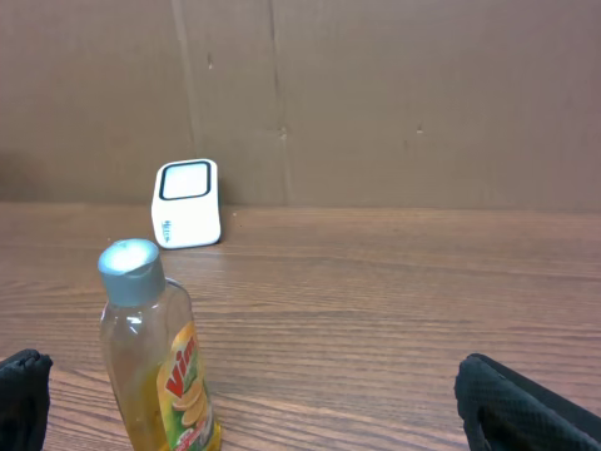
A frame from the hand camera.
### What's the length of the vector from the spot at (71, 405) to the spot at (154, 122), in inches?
18.2 inches.

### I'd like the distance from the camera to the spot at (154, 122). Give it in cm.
64.6 centimetres.

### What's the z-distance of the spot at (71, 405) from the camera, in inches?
12.4 inches.

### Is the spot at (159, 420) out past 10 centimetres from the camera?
Yes.

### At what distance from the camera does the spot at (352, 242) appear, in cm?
53.6 centimetres.

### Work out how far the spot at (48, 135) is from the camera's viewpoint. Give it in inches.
27.8 inches.

